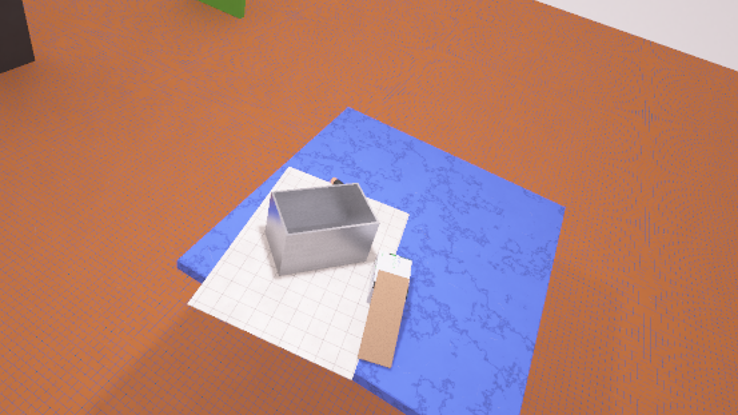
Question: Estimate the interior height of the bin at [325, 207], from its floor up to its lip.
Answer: 110 millimeters

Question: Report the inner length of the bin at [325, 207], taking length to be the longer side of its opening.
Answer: 175 millimeters

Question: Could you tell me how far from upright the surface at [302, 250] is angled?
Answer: 0 degrees

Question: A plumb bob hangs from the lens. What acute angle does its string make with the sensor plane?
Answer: 43 degrees

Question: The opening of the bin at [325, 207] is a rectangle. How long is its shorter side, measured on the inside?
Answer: 104 millimeters

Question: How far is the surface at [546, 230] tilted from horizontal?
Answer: 0 degrees

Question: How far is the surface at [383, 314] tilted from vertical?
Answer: 66 degrees

